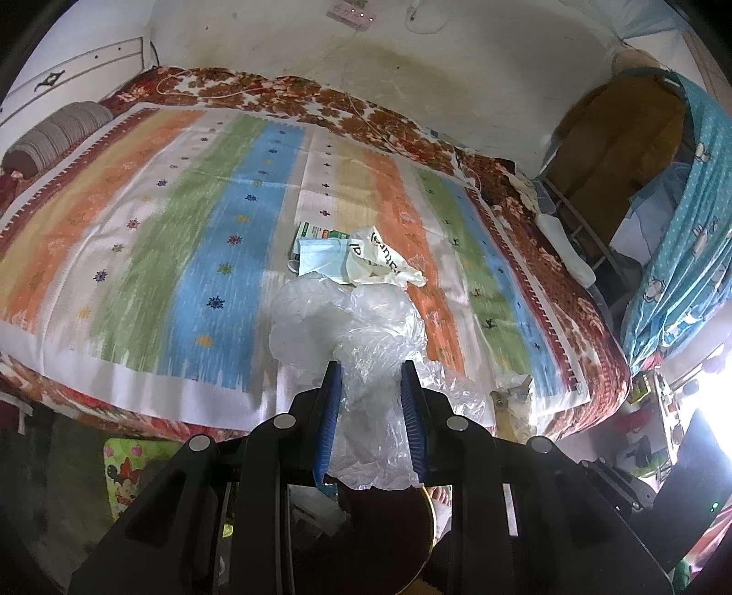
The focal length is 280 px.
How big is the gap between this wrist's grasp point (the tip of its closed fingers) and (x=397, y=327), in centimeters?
2.7

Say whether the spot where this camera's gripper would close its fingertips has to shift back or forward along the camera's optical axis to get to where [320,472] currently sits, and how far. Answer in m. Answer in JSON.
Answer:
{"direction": "back", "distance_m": 0.064}

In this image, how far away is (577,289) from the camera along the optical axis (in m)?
0.82

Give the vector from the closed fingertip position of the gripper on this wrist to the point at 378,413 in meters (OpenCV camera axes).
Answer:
(0.004, 0.014, -0.014)

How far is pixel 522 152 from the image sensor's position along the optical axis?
1.15 m

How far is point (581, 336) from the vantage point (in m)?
0.64

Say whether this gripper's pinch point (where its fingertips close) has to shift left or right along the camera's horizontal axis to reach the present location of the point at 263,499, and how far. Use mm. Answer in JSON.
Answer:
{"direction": "left", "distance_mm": 24}

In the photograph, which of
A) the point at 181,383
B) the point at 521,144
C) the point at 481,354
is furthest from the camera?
the point at 521,144

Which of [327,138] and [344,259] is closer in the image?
[344,259]

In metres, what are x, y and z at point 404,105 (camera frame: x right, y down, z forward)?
(0.151, -0.869, 1.014)

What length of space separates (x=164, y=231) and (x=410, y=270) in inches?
15.57

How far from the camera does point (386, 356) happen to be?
0.12 m

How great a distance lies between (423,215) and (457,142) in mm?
759

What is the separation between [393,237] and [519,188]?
0.96 metres

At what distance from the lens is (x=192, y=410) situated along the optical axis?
23.2 cm

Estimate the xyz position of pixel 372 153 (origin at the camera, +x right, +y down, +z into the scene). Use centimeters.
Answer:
(0.6, -48.3, 81.9)

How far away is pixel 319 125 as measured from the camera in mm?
795

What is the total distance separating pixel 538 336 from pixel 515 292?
132mm

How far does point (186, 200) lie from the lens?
1.282ft

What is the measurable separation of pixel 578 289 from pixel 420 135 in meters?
0.88

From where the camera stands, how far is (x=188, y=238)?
0.35 meters

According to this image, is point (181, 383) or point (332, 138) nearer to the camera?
point (181, 383)

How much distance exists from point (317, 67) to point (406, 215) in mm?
876

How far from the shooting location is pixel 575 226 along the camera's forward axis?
101.4 centimetres

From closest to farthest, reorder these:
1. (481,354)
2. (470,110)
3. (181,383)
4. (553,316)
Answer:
(181,383), (481,354), (553,316), (470,110)

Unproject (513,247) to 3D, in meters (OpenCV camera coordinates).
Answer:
(0.476, -0.184, 0.838)

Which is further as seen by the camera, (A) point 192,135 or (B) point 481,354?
(A) point 192,135
